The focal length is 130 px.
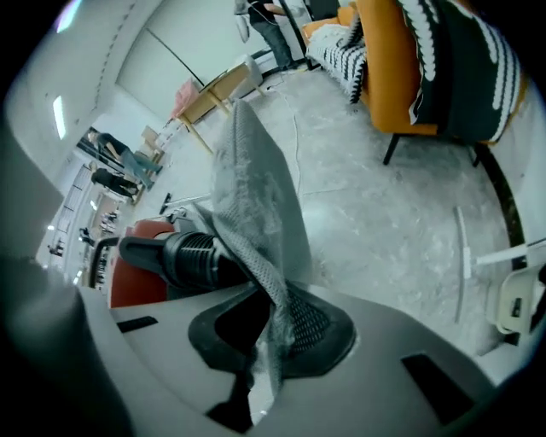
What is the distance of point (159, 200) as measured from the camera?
1.419 meters

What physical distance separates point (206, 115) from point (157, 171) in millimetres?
1716

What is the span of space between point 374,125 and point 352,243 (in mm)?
391

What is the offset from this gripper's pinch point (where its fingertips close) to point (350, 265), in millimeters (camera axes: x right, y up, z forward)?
(250, -86, 255)

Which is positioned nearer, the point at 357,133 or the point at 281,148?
the point at 357,133

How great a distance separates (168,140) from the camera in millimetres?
2675

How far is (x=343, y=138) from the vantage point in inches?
20.37

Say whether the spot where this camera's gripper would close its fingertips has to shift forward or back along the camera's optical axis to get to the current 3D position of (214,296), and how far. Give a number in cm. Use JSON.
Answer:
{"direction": "back", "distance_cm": 3.5}

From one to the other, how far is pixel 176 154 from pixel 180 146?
256mm

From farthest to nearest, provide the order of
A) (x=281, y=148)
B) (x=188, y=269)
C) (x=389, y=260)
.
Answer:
(x=281, y=148)
(x=389, y=260)
(x=188, y=269)

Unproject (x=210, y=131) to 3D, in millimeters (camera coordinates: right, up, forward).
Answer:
(-848, 1213, 1441)

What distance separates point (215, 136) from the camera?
1233 millimetres

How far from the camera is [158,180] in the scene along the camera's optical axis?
1.953 meters

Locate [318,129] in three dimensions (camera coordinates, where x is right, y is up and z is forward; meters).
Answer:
(0.250, 0.503, 0.603)

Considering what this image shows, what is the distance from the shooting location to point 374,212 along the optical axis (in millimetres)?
375

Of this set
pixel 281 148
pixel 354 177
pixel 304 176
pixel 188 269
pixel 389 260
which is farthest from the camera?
pixel 281 148

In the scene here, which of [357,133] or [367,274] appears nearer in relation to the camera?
[367,274]

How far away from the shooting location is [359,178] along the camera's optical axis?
0.432m

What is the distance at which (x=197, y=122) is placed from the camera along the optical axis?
223.1cm

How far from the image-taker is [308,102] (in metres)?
0.736

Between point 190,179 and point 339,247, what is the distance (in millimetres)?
1315

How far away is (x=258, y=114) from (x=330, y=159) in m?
0.903

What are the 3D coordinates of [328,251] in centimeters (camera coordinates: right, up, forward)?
(18.2, -10.2, 40.6)

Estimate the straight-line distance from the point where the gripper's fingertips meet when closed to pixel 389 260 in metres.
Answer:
0.426

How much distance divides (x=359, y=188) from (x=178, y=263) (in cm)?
54.4

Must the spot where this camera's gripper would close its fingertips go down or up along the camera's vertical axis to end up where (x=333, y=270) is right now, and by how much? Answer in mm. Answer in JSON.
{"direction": "down", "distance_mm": 108}

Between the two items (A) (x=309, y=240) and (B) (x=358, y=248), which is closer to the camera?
(B) (x=358, y=248)
